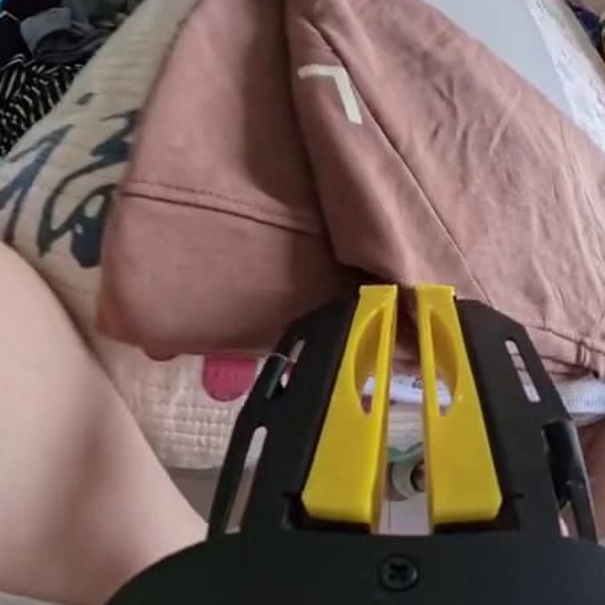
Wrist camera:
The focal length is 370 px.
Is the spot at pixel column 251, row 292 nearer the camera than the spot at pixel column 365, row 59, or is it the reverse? The spot at pixel column 251, row 292.
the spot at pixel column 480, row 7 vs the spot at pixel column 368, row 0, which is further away The spot at pixel column 480, row 7.
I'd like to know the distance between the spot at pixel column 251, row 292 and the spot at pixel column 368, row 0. About 0.278m.
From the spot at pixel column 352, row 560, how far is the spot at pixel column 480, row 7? About 0.736m.
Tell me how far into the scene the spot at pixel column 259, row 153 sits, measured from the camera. About 0.193m.
